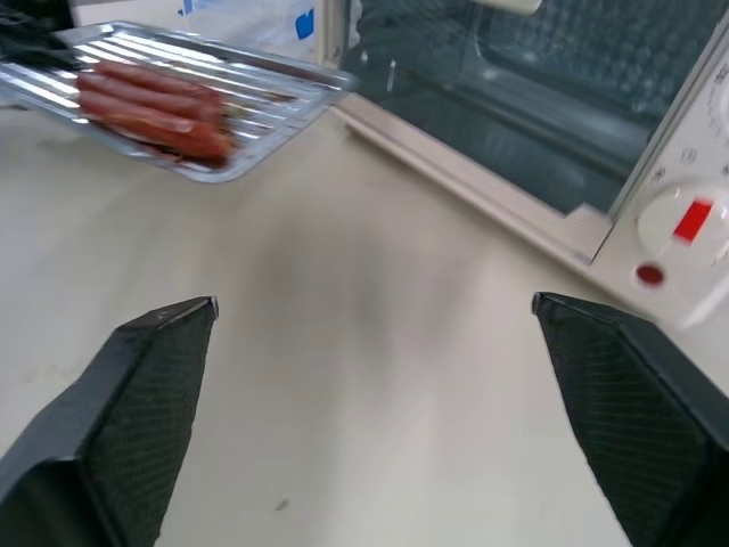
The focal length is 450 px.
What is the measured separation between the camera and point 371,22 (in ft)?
1.19

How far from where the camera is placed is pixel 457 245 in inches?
11.93

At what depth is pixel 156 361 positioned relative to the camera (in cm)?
7.1

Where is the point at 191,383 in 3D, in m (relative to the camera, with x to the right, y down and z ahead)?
(-0.032, 0.021, 0.086)

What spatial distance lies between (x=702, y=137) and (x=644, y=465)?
7.68 inches

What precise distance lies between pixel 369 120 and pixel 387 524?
0.28m

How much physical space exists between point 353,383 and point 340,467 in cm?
4.3

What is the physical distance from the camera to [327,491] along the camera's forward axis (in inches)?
7.41

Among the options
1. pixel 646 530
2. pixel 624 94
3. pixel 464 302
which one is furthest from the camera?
pixel 624 94

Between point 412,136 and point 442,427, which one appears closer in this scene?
point 442,427

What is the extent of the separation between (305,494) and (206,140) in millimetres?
173

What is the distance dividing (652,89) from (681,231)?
20.7 centimetres

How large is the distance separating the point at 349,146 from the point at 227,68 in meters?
0.12

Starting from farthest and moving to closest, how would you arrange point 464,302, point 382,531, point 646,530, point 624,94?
point 624,94 → point 464,302 → point 382,531 → point 646,530

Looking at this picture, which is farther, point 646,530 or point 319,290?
point 319,290

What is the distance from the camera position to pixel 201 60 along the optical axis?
0.32m

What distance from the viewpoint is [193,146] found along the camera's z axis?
0.23 metres

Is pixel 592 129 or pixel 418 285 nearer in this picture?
pixel 418 285

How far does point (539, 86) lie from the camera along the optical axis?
0.41m

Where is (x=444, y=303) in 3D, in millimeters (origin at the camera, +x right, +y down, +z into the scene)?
(51, 18, 266)

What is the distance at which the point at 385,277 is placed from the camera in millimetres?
281

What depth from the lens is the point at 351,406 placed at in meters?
0.22

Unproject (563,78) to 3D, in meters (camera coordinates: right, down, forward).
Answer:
(0.183, -0.176, 0.400)
